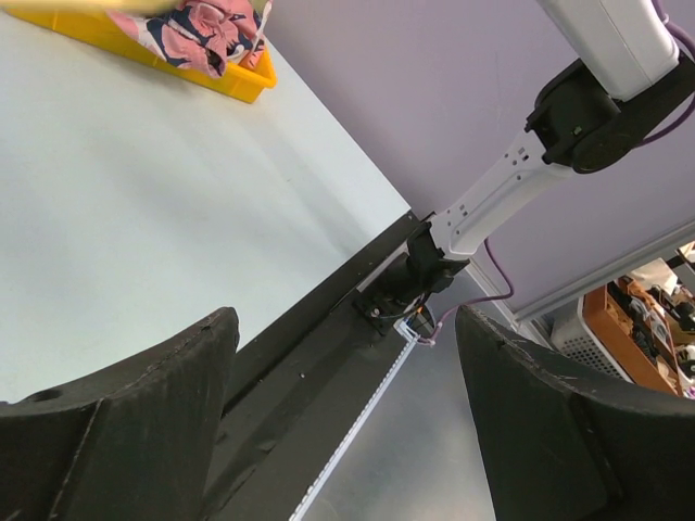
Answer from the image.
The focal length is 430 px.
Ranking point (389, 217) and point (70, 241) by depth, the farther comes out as point (389, 217).
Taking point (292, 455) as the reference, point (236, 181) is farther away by 165 millimetres.
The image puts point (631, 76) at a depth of 356 millimetres.
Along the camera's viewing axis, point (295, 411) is 484 millimetres out.
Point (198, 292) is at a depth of 486 millimetres.
